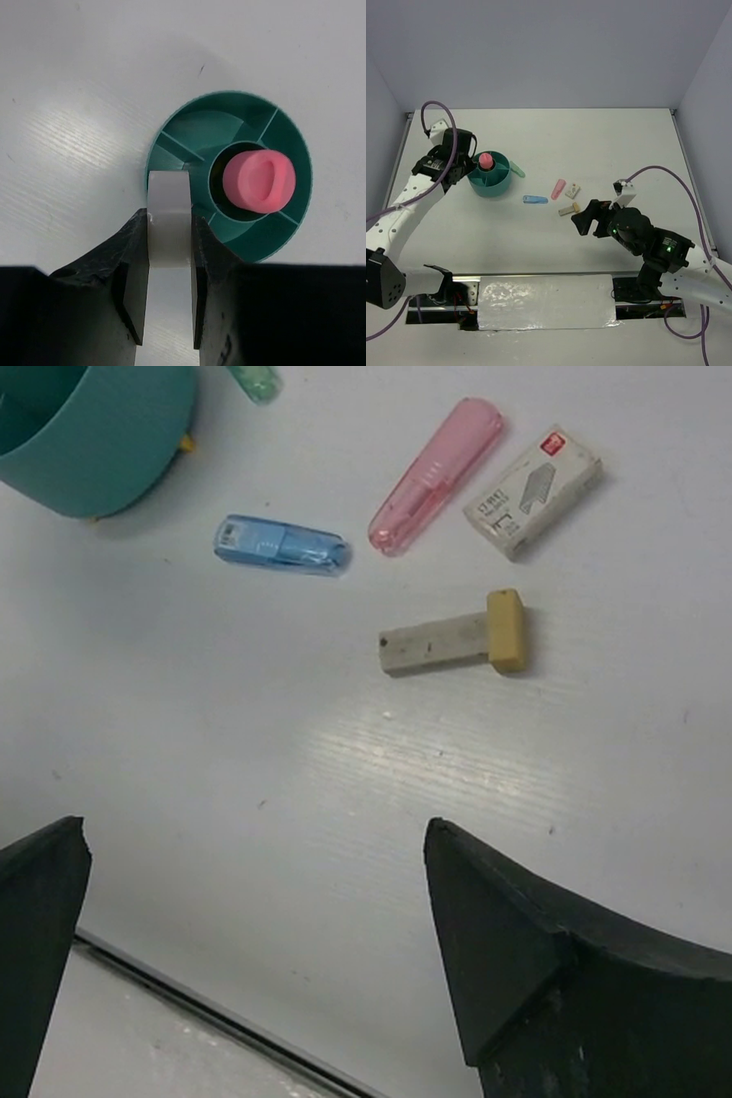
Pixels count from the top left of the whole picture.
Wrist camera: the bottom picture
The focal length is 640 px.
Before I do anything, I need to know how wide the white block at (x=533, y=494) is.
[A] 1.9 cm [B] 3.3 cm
B
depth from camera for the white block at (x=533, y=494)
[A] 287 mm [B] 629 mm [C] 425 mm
A
